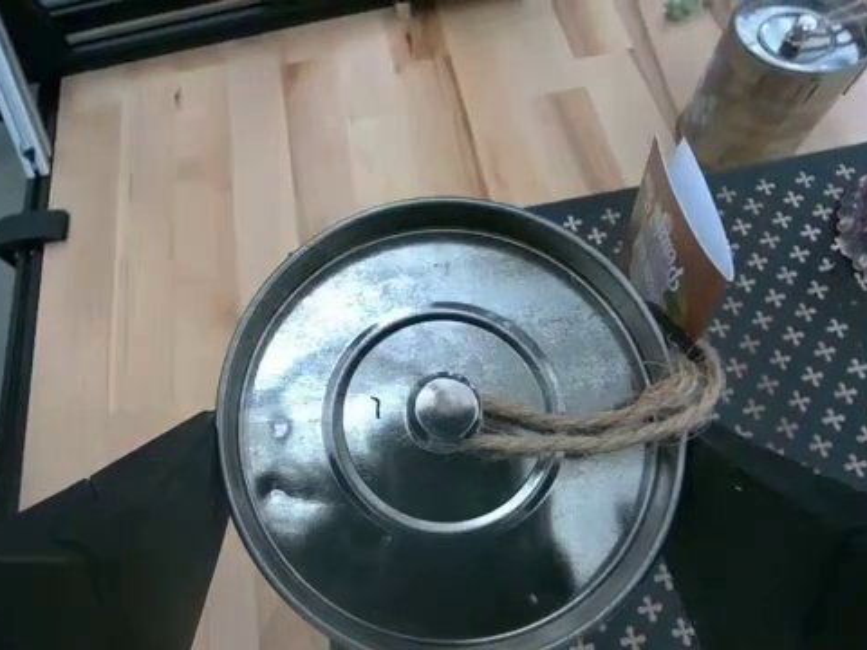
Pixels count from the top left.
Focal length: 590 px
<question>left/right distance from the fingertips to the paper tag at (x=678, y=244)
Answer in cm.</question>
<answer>right by 4.0cm</answer>
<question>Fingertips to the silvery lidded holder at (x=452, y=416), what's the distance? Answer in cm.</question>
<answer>roughly 1.7cm</answer>
